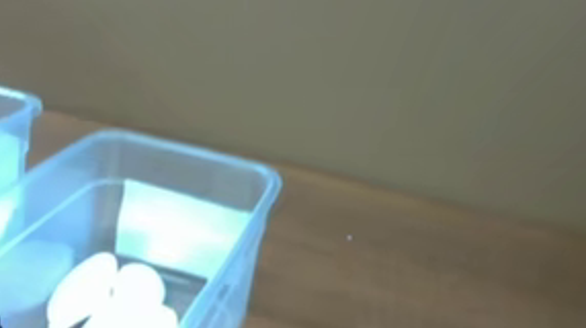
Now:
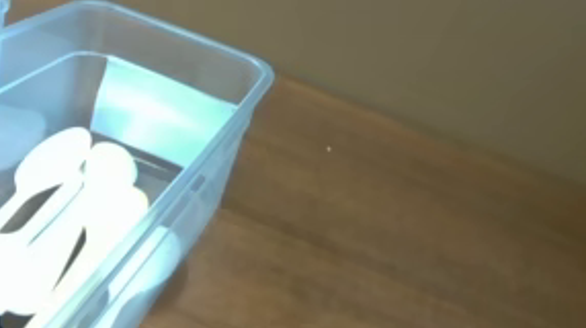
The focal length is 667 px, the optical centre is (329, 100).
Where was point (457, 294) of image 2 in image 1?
out of view
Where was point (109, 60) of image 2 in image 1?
[126, 185]
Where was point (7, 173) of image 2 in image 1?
[40, 308]
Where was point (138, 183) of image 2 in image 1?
[166, 300]
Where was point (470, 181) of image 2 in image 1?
[495, 251]
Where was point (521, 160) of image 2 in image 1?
[545, 222]
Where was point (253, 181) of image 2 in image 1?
[278, 282]
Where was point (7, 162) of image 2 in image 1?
[39, 297]
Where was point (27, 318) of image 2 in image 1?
out of view
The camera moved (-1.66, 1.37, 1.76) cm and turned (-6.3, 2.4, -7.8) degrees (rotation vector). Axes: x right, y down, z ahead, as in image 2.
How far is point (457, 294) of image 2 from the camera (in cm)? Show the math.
Match in image 1: out of view, so can't triangulate
Depth ≈ 42.3 cm
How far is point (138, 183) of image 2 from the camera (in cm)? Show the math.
Match in image 1: (166, 300)
Lens distortion: small
Corrected for the turn = (166, 300) rotated by (6.3, -2.4, 7.8) degrees = (120, 199)
Disparity in x = 120 - 138 = -18 px
Pixels from centre = 120 - 329 = -209 px
Depth = (focal length · move right - pixels from centre · move ahead) / disparity = (667 · (-1.66) - (-209) · 1.76) / (-18) = (-1107.22 - (-367.84)) / (-18) = -739.38 / (-18) = 41.1 cm
